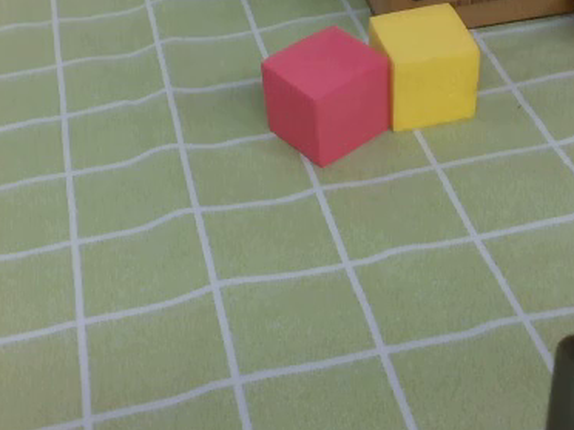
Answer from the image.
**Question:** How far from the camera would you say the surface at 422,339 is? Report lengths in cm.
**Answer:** Approximately 30.9cm.

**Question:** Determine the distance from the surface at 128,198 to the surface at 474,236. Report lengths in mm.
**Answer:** My estimate is 134mm.

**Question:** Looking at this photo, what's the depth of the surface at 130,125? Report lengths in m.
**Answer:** The camera is 0.401m from the surface at 130,125.

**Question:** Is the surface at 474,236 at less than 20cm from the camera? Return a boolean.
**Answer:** False

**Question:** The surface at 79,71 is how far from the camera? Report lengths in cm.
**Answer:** About 43.3cm.

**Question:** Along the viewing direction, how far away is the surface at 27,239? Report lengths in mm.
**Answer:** Roughly 354mm from the viewpoint.

